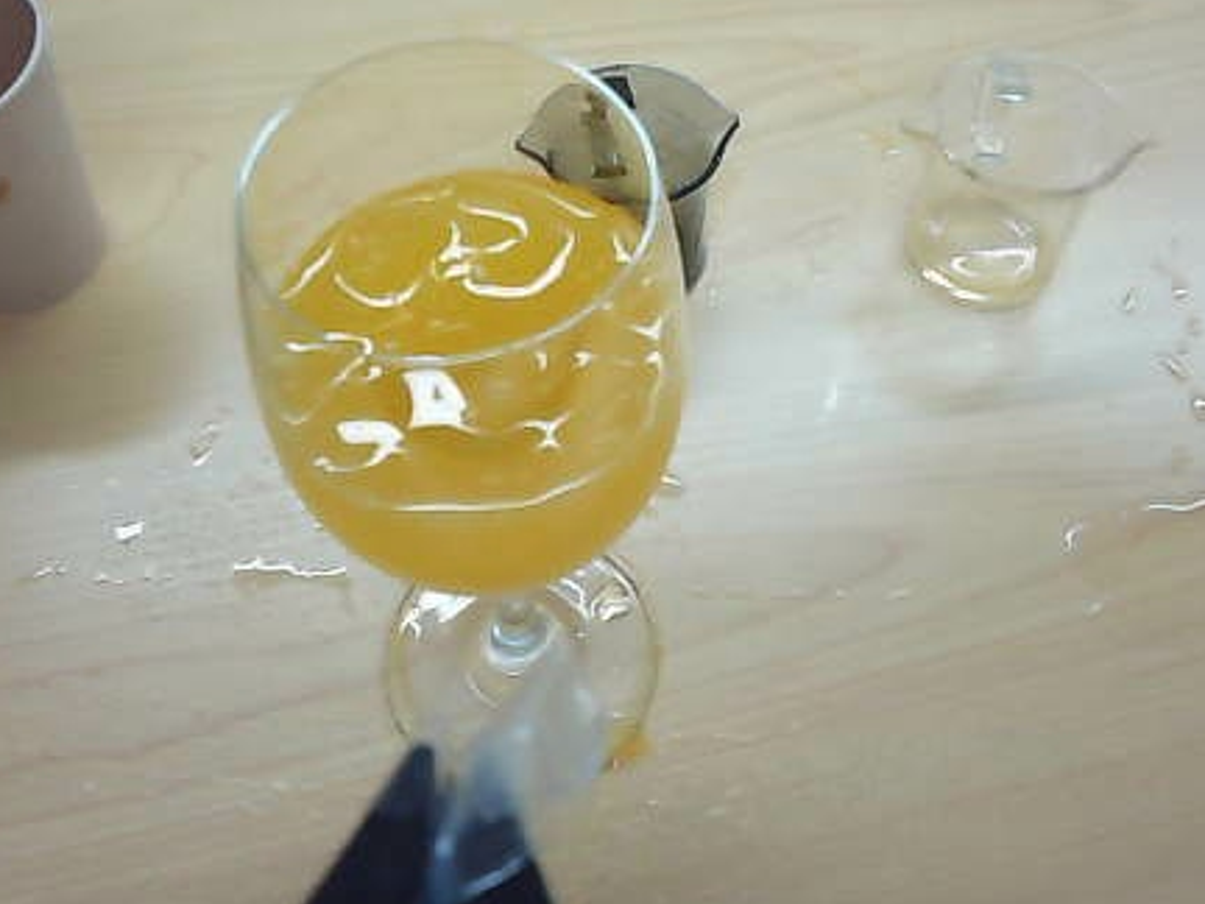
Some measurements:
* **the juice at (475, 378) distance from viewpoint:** 20.2 centimeters.
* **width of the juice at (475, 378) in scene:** 7.3 centimeters.
